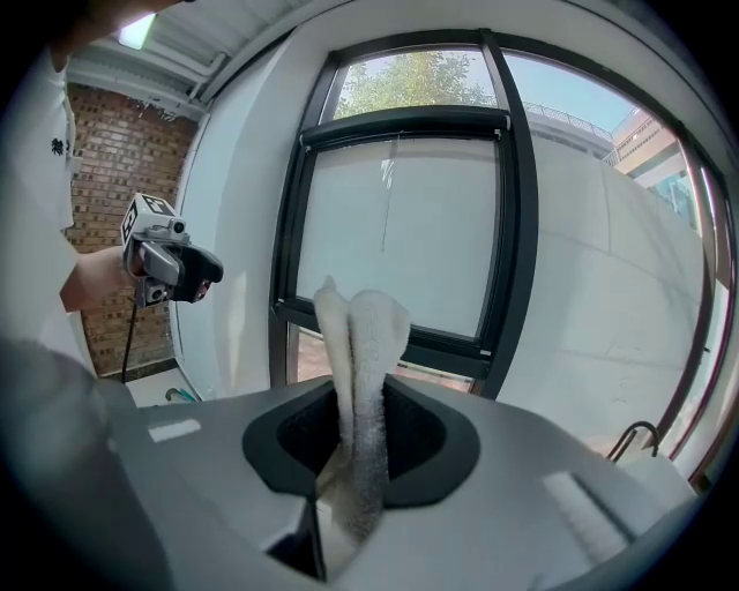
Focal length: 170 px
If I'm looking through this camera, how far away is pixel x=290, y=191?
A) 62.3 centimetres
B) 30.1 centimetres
A

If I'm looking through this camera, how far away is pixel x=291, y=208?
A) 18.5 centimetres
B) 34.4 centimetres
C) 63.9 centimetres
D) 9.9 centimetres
C

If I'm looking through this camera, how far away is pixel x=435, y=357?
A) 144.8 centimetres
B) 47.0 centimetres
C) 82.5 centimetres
B

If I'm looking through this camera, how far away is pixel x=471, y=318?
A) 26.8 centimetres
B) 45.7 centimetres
B

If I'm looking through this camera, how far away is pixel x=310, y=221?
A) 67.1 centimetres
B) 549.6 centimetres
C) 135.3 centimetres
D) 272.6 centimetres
A

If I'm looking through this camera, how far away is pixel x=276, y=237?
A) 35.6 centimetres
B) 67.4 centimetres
B

